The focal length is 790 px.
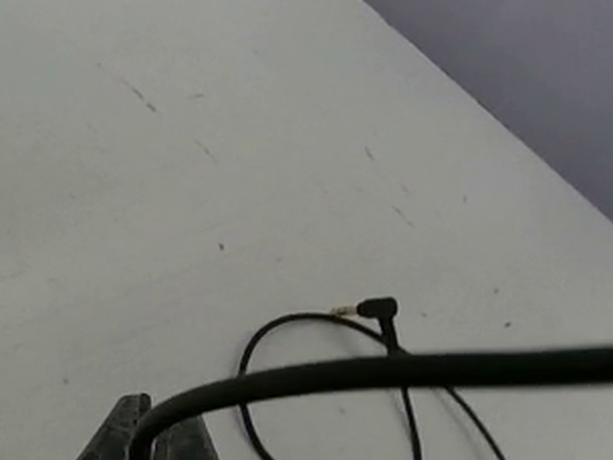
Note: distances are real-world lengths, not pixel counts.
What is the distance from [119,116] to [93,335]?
12.0 cm

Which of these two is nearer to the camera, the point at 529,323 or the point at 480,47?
the point at 529,323

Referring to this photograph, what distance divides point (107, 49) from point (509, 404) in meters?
0.228

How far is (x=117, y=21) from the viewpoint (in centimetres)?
37.8

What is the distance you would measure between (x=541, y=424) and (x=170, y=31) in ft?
0.816

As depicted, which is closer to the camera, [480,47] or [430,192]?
[430,192]

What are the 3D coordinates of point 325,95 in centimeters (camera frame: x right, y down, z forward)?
(0.9, -7.0, 43.9)

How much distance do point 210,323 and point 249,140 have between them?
0.122m

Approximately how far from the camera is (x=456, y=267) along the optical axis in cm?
38.1

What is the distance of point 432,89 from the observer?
1.734 feet

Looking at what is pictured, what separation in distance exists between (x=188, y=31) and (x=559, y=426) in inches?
9.97

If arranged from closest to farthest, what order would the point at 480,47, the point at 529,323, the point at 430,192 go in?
the point at 529,323, the point at 430,192, the point at 480,47

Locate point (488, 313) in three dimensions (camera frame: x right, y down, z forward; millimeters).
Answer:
(80, 38, 368)

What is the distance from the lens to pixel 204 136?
34.5cm

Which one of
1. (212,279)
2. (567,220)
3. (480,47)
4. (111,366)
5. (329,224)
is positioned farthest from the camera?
(480,47)

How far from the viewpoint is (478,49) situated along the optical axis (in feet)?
2.012

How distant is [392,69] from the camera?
0.516 meters

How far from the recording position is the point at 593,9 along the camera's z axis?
1.878 feet

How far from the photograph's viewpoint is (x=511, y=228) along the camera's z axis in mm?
442

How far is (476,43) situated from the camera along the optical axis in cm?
61.3

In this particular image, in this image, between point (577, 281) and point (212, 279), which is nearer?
point (212, 279)

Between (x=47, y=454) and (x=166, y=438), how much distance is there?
3.68 inches

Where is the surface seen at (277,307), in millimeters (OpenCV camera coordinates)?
(-11, 29, 289)
